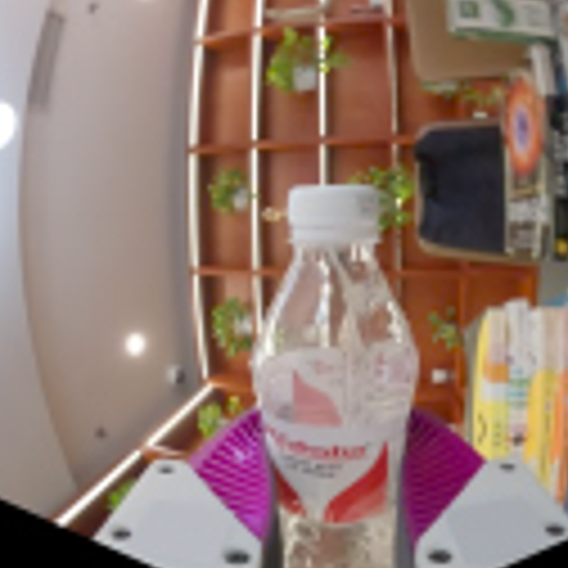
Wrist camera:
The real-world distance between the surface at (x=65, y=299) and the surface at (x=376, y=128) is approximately 2.0 metres.
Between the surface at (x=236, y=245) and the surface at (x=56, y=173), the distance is 1.3 metres.
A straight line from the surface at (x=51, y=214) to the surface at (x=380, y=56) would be 2.1 metres long.
